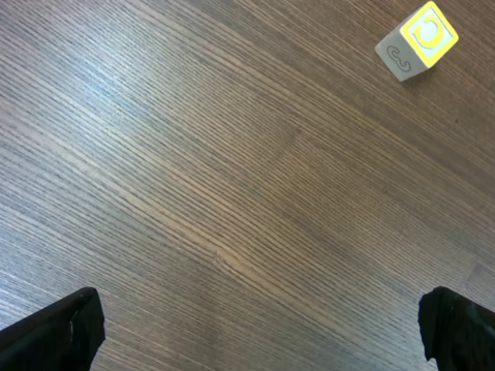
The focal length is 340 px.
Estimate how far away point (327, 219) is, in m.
0.222
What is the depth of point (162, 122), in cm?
20.2
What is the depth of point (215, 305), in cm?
21.0
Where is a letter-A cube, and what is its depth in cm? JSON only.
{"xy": [412, 48], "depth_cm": 19.9}
